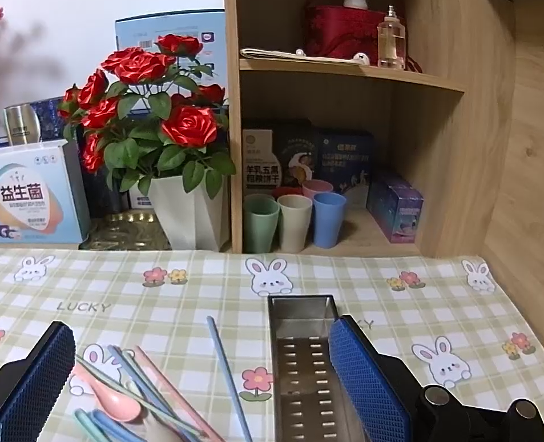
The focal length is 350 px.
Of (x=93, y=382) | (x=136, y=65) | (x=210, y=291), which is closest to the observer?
(x=93, y=382)

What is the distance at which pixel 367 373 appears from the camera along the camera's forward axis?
8.9cm

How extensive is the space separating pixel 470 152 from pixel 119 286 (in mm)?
692

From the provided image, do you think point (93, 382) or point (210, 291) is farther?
point (210, 291)

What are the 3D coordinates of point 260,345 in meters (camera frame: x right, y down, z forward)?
(-0.011, 0.169, 0.462)

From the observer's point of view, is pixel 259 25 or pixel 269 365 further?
pixel 259 25

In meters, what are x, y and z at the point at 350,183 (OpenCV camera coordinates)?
(0.208, -0.097, 0.912)

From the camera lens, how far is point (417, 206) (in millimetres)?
746

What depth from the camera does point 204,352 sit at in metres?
0.440

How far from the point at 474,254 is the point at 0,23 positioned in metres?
1.395

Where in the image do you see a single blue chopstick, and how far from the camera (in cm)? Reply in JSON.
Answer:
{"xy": [232, 390], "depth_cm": 38.5}

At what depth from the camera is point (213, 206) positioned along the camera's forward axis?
641 mm

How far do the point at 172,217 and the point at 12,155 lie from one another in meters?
0.400

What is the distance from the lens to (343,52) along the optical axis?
0.687 meters

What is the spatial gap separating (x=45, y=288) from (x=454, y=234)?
80.0 centimetres

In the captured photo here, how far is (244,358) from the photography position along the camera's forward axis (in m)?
0.439

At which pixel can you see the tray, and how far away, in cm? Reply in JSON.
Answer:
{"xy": [320, 397], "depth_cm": 38.7}

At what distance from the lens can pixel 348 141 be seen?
2.833 feet

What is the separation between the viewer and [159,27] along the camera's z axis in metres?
0.709
